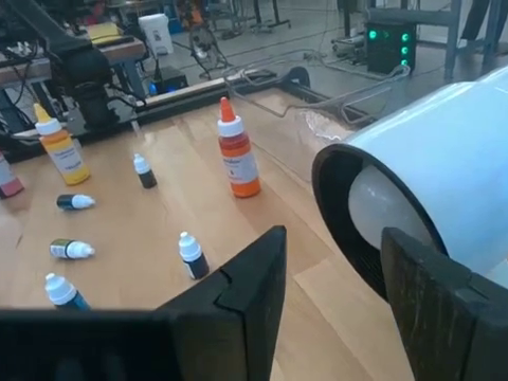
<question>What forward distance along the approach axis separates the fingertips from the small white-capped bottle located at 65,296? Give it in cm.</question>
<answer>12.9 cm</answer>
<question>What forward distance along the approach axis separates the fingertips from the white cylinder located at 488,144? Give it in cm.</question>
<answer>6.2 cm</answer>
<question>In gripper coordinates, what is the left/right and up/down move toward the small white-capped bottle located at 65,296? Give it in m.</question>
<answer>left 0.202 m and down 0.121 m</answer>
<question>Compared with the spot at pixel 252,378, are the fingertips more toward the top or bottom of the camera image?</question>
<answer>top</answer>
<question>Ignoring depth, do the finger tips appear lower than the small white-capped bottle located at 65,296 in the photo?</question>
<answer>no</answer>
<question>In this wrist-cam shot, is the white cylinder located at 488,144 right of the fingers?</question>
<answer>yes</answer>
